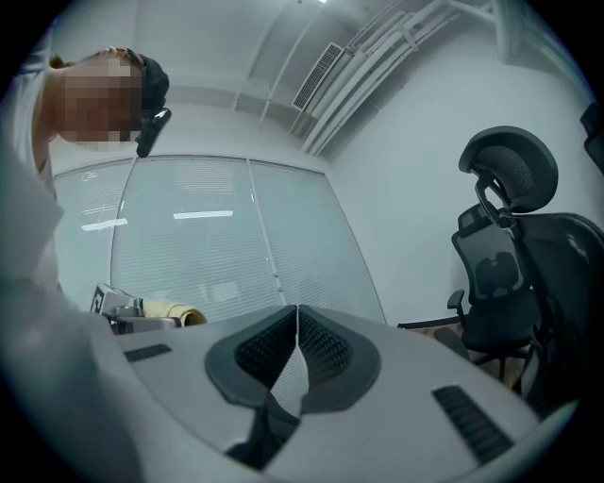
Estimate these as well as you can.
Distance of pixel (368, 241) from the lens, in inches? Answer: About 66.8 in from the camera.
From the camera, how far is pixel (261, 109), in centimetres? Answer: That's 182.9 cm.
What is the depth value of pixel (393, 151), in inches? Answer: 54.6 in or so.
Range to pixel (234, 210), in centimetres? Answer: Maybe 107.2 cm.
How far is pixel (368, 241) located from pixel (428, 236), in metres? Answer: Somewhere around 0.700 m.
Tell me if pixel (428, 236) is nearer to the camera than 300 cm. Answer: yep
